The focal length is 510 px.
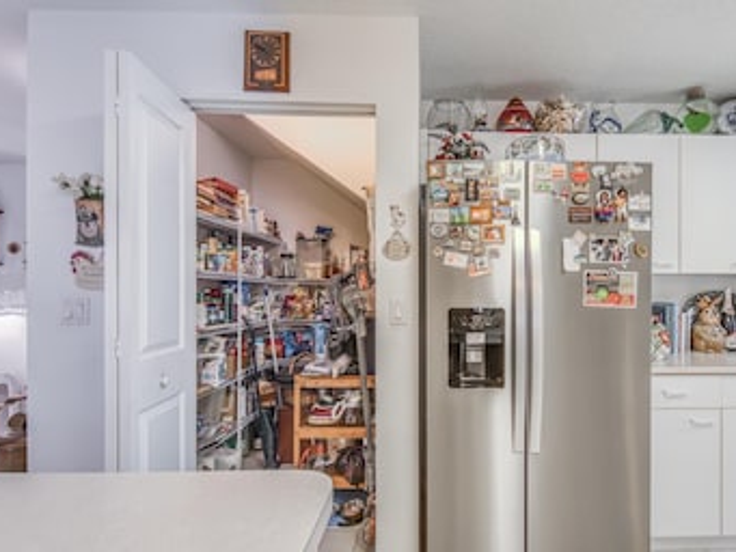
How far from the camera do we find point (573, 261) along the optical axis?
6.10 feet

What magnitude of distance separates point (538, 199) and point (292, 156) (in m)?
2.64

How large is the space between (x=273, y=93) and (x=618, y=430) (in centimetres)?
194

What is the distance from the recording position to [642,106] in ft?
8.73

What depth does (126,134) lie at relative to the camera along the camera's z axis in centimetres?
173

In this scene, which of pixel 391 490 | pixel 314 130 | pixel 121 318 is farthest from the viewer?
pixel 314 130

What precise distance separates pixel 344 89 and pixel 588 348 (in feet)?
4.73

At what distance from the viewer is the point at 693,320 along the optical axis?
2.54m

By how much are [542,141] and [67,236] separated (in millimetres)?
2085

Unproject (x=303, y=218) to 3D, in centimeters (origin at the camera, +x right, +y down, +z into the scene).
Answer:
(-48, -47, 435)

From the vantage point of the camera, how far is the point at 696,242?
235 centimetres

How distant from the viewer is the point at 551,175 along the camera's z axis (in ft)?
6.15

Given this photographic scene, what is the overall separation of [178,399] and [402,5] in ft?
5.76

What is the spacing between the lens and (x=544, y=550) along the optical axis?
6.20 feet

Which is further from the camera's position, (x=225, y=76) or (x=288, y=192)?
(x=288, y=192)

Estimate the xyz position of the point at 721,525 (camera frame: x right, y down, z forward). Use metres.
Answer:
(1.59, 1.13, 2.01)

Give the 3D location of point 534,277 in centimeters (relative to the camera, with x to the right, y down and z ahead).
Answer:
(64, 0, 186)

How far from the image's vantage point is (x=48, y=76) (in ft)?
7.60

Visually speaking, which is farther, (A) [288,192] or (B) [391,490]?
(A) [288,192]

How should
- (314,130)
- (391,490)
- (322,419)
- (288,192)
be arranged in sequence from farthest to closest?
(288,192), (314,130), (322,419), (391,490)

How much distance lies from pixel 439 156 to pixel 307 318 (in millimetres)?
1764

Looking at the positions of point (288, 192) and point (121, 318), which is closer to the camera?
point (121, 318)

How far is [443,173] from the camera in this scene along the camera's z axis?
6.47 feet
